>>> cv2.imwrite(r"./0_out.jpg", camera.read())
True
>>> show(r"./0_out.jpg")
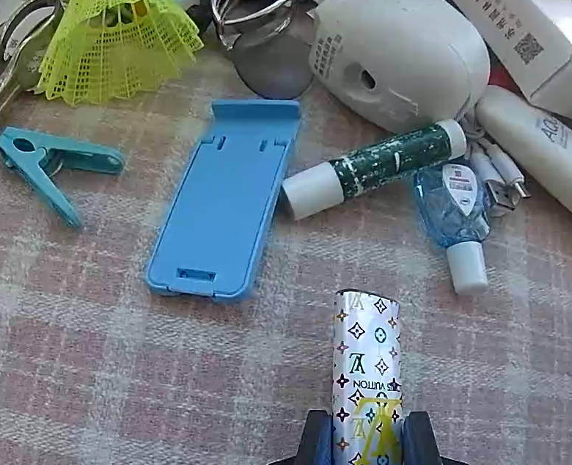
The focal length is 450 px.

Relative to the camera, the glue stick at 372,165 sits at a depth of 0.145 m.
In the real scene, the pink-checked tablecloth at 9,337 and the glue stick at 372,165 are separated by 0.130 m, point to point.
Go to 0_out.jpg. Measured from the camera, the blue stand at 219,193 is 0.146 m away.
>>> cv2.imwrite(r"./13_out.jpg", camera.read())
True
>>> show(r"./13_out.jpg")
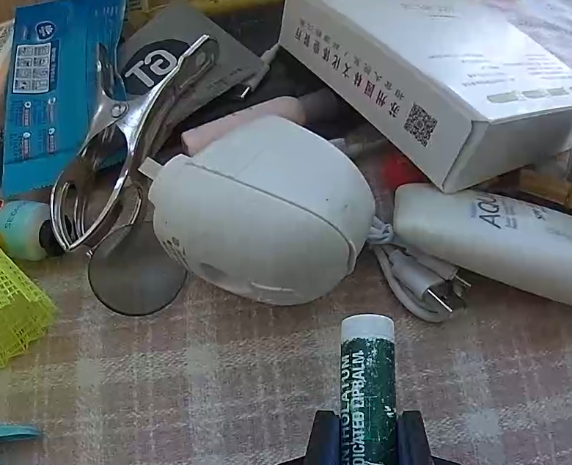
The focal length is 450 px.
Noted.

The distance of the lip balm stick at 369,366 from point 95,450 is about 0.101 m.
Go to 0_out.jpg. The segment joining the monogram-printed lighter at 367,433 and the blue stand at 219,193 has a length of 0.086 m.
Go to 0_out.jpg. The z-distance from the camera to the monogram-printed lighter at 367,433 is 0.106 m.
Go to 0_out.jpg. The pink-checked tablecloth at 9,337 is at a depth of 0.122 m.
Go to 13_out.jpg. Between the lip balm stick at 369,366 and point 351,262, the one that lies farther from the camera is point 351,262.
